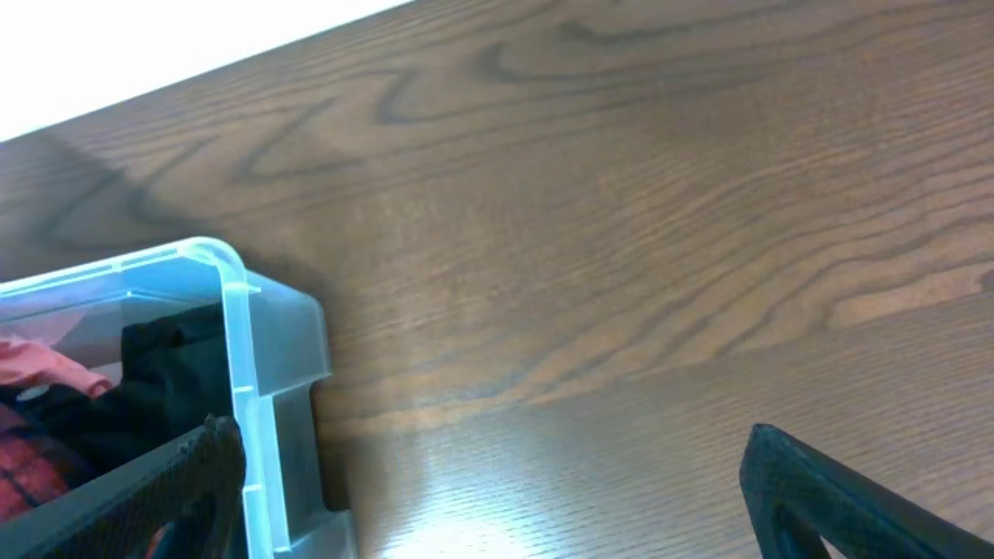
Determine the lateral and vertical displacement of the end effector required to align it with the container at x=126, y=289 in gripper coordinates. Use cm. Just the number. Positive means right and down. -22.9, 6.5
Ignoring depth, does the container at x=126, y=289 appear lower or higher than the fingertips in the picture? higher
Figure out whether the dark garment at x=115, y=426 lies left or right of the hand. left
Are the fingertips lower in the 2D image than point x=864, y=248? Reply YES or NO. YES
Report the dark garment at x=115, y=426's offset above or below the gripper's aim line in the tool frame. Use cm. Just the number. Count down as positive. 18.0
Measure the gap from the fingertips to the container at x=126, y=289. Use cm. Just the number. 31.4
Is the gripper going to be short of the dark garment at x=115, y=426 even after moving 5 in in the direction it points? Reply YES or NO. YES
